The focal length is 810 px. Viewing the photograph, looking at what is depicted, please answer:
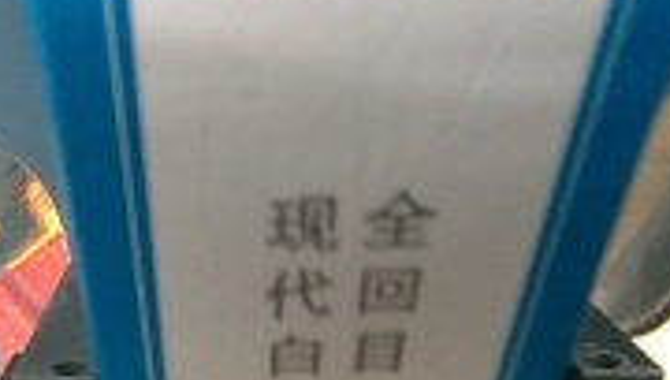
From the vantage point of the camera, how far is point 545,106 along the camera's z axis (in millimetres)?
47

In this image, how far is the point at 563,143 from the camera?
49 millimetres

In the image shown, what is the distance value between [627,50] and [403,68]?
0.012 metres

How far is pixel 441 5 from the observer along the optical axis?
0.142ft

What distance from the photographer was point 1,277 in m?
0.202

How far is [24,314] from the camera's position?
206mm

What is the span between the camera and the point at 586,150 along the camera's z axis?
49 millimetres

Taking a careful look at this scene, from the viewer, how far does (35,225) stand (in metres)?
0.209

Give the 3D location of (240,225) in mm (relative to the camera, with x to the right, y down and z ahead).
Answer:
(-6, 2, 49)

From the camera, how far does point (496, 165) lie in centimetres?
4.9

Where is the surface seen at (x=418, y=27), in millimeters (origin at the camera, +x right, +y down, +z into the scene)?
(4, -8, 44)

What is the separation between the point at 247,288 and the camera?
5.2 centimetres

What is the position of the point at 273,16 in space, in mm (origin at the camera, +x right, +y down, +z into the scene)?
(-3, -9, 42)
